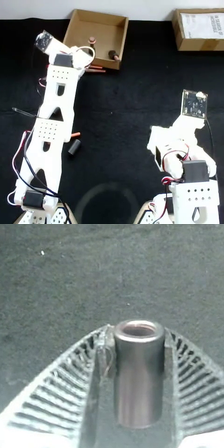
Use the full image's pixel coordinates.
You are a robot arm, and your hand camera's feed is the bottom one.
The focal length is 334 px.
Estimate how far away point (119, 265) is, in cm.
23.6
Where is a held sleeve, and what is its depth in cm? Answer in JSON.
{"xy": [138, 386], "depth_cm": 12.5}
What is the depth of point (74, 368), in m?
0.106
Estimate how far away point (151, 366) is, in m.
0.124
